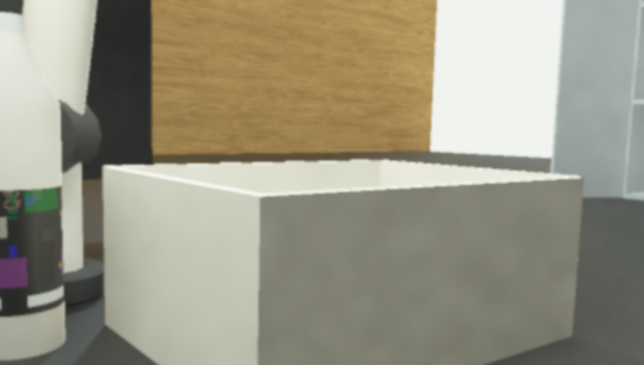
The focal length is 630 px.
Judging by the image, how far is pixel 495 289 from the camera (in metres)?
0.590

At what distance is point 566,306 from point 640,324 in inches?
4.99

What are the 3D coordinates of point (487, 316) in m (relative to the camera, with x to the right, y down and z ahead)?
(0.152, 0.124, 0.585)

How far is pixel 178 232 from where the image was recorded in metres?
0.514

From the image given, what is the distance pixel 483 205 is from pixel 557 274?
149 millimetres

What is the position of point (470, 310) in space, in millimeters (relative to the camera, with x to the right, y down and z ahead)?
(133, 116, 569)

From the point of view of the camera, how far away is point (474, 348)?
0.578m

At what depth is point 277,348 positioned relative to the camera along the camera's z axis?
0.436 m

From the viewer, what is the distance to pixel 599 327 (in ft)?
2.343

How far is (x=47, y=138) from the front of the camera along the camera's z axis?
0.564 metres

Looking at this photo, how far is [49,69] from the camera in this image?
70.9cm

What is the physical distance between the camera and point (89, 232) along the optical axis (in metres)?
1.213

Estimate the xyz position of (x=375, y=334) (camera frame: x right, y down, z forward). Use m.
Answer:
(0.041, 0.120, 0.496)

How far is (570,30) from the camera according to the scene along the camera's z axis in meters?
2.034
